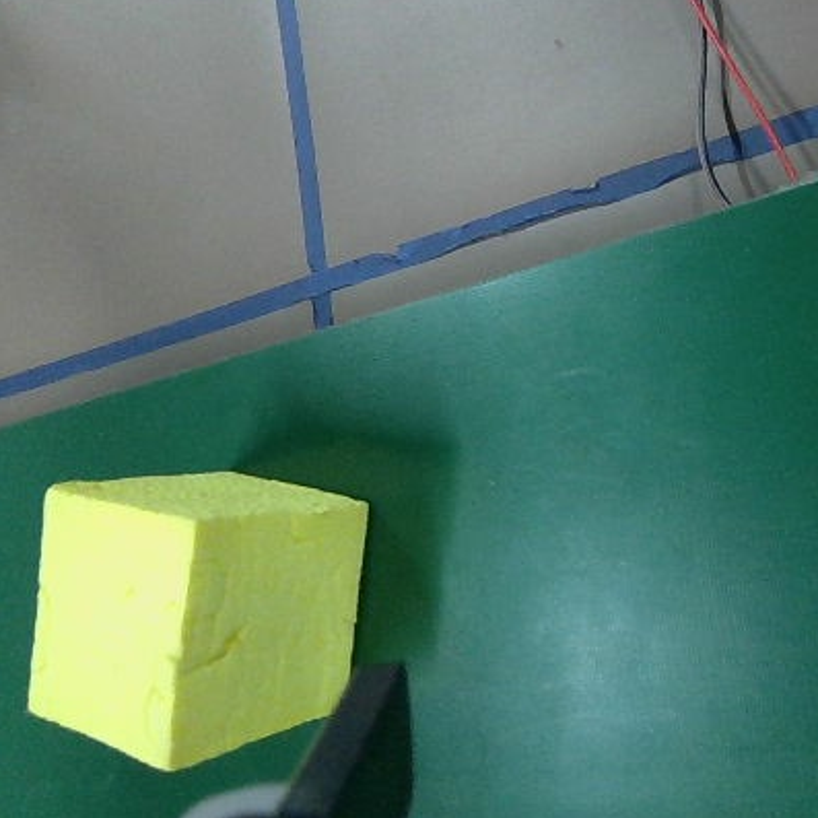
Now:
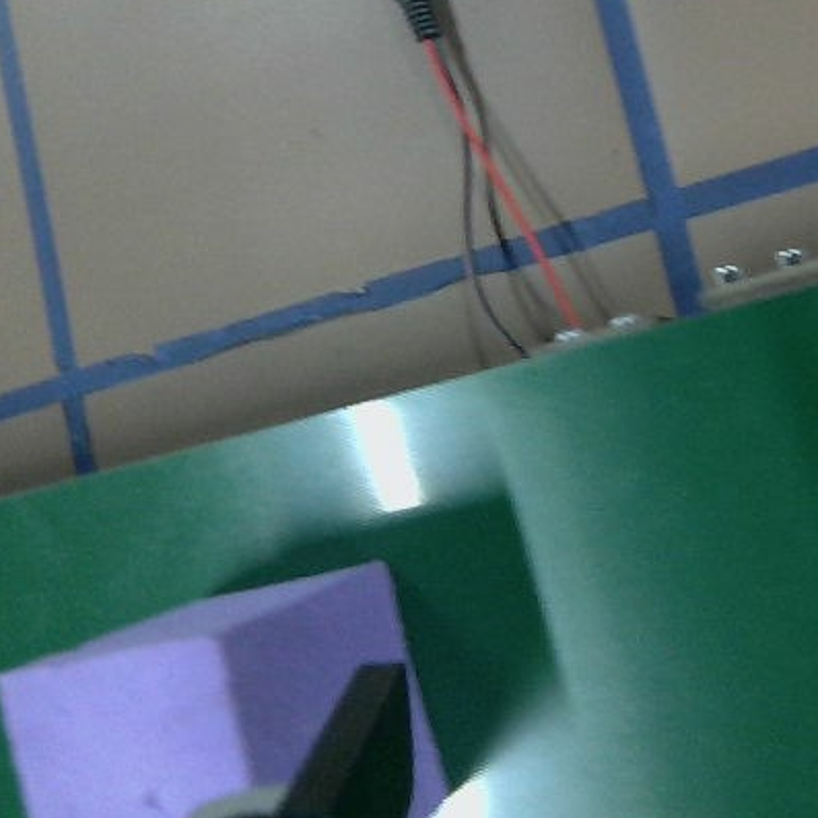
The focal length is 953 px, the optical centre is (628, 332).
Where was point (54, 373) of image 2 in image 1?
[306, 273]
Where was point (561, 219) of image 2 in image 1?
[794, 108]
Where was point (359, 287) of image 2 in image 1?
[590, 183]
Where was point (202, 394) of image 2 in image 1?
[439, 288]
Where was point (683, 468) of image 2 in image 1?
out of view
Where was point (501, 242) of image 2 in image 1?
[732, 134]
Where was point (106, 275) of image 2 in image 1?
[357, 182]
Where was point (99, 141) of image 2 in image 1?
[359, 62]
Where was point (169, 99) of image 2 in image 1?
[424, 21]
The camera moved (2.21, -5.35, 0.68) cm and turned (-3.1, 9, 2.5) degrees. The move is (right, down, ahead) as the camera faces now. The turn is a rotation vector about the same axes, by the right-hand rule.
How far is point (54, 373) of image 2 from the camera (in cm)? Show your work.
Match in image 1: (306, 273)
Lens distortion: small
Corrected for the turn = (306, 273) rotated by (3.1, -9, -2.5) degrees = (123, 234)
Shift in y = 234 − 373 = -139 px
Pixels from centre = 234 − 332 = -98 px
Depth = (focal length × move down − pixels from centre × move ahead) / shift = (953 × (-5.35) − (-98) × 0.68) / (-139) = (-5098.55 − (-66.64)) / (-139) = -5031.91 / (-139) = 36.2 cm
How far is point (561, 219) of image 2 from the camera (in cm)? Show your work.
Match in image 1: (794, 108)
Lens distortion: small
Corrected for the turn = (794, 108) rotated by (3.1, -9, -2.5) degrees = (633, 53)
Shift in y = 53 − 219 = -166 px
Pixels from centre = 53 − 332 = -279 px
Depth = (focal length × move down − pixels from centre × move ahead) / shift = (953 × (-5.35) − (-279) × 0.68) / (-166) = (-5098.55 − (-189.72)) / (-166) = -4908.83 / (-166) = 29.6 cm
